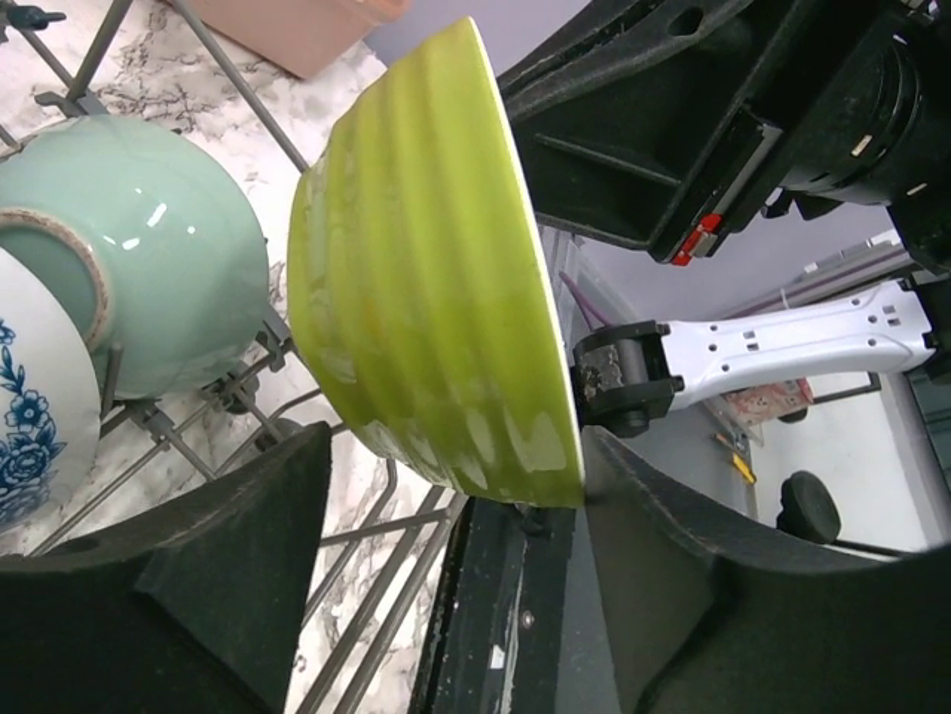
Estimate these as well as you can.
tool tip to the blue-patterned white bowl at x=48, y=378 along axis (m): 0.028
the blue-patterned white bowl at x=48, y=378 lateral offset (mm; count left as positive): +125
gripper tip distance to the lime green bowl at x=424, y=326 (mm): 59
